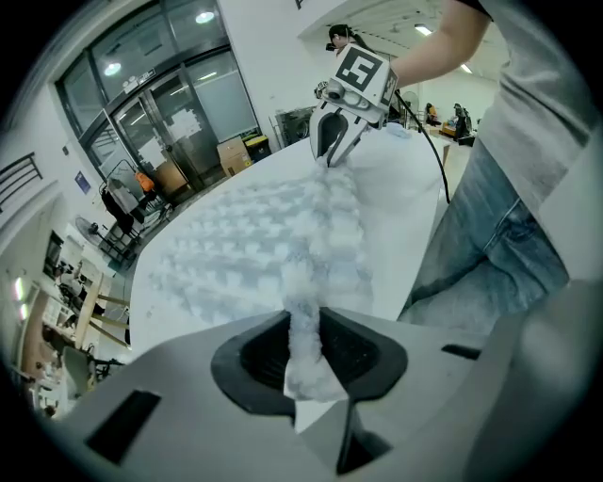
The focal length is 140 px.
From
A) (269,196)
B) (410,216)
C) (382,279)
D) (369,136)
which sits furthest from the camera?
(369,136)

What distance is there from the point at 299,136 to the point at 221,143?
1.588 m

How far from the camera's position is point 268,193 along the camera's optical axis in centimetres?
28.6

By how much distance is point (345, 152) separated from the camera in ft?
0.691

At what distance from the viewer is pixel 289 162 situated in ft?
1.436

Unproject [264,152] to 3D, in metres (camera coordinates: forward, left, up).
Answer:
(2.408, 0.721, 1.661)

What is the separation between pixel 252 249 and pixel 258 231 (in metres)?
0.035

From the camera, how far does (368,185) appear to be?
257 millimetres

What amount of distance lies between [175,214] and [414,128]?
6779mm

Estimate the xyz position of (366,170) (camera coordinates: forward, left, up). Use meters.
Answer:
(0.298, -0.151, 0.161)

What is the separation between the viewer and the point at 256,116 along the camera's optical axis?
2231mm

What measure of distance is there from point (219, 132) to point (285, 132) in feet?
4.704

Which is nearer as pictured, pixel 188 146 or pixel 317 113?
pixel 317 113

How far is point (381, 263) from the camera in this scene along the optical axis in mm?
154

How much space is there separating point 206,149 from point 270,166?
3.061m

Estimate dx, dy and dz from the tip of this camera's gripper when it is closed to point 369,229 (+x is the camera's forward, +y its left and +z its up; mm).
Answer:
(79, -87, 68)

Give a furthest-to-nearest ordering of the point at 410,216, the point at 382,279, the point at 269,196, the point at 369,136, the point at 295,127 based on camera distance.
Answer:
the point at 295,127 > the point at 369,136 > the point at 269,196 > the point at 410,216 > the point at 382,279

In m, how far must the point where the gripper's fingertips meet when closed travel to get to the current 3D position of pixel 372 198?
0.210

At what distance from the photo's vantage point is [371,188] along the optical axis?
25.0 centimetres

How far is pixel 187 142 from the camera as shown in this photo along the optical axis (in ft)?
6.678

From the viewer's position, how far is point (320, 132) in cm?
21.3

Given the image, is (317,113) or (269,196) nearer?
(317,113)

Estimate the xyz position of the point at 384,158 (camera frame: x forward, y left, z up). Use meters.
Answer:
(0.330, -0.228, 0.224)

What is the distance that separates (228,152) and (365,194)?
2762mm

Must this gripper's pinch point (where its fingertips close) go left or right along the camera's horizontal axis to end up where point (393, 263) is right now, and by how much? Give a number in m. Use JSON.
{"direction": "right", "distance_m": 0.099}

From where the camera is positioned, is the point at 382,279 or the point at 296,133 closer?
the point at 382,279
